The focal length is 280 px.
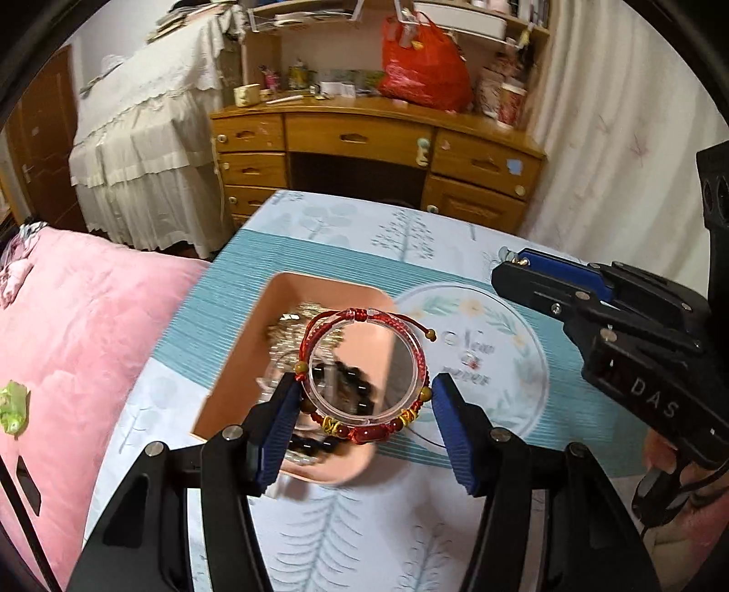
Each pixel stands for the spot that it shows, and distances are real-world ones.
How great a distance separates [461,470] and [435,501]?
153 millimetres

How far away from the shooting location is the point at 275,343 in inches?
10.31

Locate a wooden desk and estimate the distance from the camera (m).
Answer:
(374, 150), 0.780 m

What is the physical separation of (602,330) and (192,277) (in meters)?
0.63

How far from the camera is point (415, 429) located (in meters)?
0.22

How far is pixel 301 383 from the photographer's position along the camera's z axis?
0.12m

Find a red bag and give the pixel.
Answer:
(424, 68)

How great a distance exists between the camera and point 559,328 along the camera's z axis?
29.7 centimetres

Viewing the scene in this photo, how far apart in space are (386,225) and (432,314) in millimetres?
168

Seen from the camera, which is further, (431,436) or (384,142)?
(384,142)

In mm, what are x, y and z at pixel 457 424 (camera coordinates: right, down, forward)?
(32, 39, 86)

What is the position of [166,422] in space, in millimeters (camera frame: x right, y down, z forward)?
(-190, 110, 206)

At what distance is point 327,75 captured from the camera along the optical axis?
0.99m

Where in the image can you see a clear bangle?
(365, 364)

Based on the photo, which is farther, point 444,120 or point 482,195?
point 482,195

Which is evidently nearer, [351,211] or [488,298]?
[488,298]

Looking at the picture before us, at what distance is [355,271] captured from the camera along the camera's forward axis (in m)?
0.34

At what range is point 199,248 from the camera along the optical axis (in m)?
1.16

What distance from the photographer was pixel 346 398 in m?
0.22

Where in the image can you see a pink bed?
[82,328]

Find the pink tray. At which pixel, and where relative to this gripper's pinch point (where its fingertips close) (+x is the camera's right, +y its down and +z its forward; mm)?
(237,374), offset (-107, 21, 88)

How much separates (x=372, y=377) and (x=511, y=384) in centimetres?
14.4
